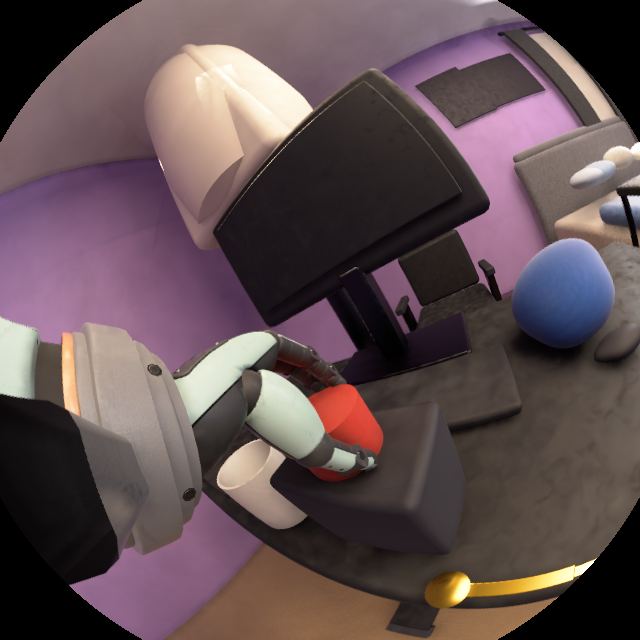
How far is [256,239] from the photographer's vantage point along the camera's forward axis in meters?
0.540

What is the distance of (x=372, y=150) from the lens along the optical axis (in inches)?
12.69

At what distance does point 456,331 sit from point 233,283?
1.316 meters

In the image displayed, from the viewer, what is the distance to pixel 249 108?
0.378 m

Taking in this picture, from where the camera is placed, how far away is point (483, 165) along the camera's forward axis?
124.3 centimetres

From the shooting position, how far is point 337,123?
321 millimetres

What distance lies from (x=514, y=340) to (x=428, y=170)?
34.0 centimetres

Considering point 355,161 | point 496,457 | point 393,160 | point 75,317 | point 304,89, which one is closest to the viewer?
point 496,457

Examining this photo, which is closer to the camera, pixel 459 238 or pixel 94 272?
pixel 94 272

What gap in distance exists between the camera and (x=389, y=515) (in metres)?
0.079

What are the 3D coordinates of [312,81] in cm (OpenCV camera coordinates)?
(-6.7, -212.3, 112.9)

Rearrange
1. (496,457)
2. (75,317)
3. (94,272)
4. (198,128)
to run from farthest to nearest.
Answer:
(94,272), (75,317), (198,128), (496,457)

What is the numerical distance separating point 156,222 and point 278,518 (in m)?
1.568

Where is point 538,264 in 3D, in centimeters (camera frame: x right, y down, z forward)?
(33.3, -8.5, 21.0)

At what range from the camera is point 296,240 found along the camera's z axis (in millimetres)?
486

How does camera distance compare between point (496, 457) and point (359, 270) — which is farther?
point (359, 270)

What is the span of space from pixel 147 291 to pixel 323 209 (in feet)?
3.447

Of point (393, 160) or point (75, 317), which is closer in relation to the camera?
point (393, 160)

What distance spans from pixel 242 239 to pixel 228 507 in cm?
64.8

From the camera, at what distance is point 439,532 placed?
0.081m

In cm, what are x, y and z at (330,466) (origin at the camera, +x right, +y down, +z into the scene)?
(0.5, 6.6, 8.4)

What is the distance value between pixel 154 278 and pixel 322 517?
4.261 feet

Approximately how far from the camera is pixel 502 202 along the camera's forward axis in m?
1.304
